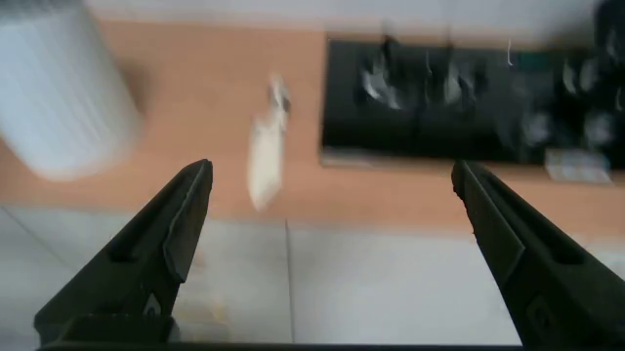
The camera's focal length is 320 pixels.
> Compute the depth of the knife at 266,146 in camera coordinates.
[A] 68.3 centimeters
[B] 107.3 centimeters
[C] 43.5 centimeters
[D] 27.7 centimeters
C
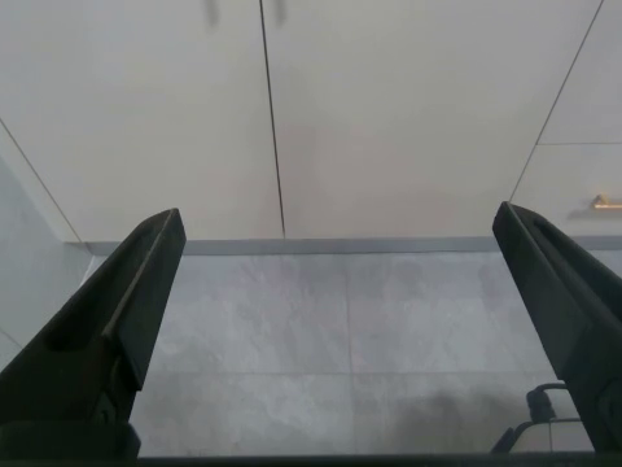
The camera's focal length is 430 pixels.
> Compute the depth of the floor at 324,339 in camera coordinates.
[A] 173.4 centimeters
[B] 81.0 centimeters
B
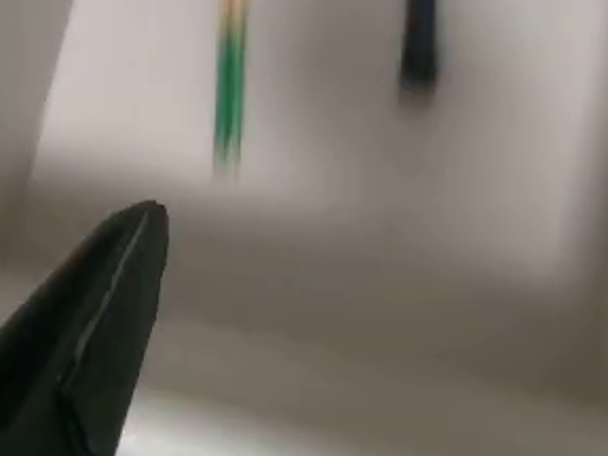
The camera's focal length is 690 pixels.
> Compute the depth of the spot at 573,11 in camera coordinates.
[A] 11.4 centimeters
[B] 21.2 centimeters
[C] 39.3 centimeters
C
